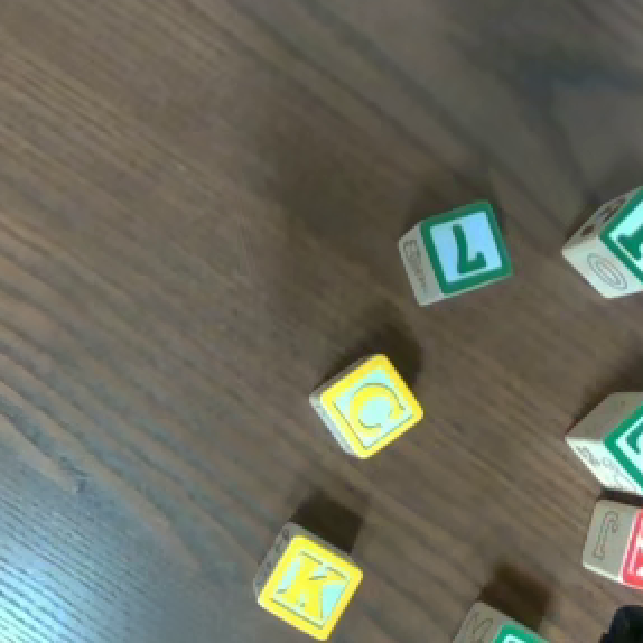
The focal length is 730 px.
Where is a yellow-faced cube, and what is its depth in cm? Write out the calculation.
Position in the image: (364, 402)
Endpoints: (333, 431), (402, 382)
Span in pixels = √((402 − 333)² + (431 − 382)²) = 85 px
Physical span ≈ 3.2 cm
Depth = focal length × physical span / span in pixels = 730 × 3.2 / 85 = 27.5 cm
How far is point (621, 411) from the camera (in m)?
0.28
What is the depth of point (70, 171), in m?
0.29
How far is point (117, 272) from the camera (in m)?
0.30
